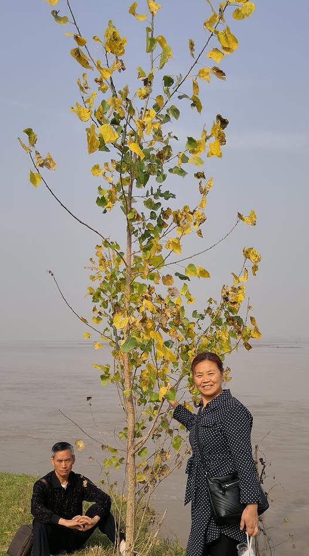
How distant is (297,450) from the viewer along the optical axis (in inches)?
350

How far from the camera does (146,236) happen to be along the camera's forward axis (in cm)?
353

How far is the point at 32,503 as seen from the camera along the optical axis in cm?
414

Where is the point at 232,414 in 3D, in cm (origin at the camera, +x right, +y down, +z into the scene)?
(44, 77, 307)

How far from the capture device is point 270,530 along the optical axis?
6117mm

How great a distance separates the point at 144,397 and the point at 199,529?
3.22 ft

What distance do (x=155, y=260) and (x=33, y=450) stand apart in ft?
23.0

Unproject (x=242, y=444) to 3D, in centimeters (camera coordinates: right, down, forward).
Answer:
(48, 92, 299)

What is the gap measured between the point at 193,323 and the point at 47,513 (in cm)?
189

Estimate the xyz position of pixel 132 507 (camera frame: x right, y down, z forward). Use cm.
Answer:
(-14, 152, 355)

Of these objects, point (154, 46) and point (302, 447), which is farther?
point (302, 447)

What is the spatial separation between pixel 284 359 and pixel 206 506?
30090mm

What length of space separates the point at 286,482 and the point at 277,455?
1.26m

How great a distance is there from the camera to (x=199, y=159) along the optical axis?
125 inches

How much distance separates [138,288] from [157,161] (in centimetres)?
78

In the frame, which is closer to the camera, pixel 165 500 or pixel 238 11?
pixel 238 11

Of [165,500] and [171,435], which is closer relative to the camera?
[171,435]

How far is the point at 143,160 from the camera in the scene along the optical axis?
3.31 meters

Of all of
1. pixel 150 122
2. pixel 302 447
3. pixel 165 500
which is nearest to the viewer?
pixel 150 122

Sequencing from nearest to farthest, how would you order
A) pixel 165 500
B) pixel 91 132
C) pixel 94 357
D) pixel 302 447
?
pixel 91 132 → pixel 165 500 → pixel 302 447 → pixel 94 357

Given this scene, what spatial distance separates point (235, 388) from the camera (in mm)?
16853

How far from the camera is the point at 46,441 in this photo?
388 inches

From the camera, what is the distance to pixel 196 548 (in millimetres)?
3059
